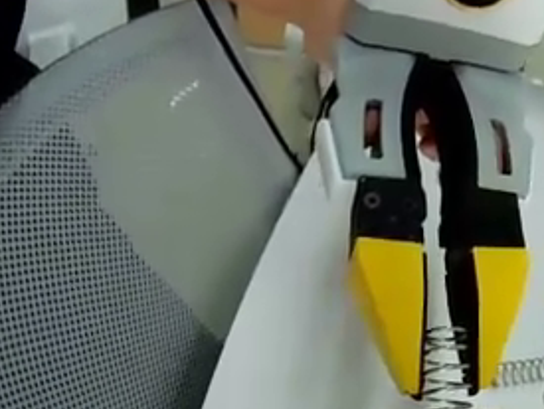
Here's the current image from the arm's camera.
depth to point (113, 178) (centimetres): 23.8
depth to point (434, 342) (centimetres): 11.3
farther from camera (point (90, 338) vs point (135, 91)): point (135, 91)
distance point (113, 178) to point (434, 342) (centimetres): 19.9
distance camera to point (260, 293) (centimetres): 28.1
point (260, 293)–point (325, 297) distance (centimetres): 4.5
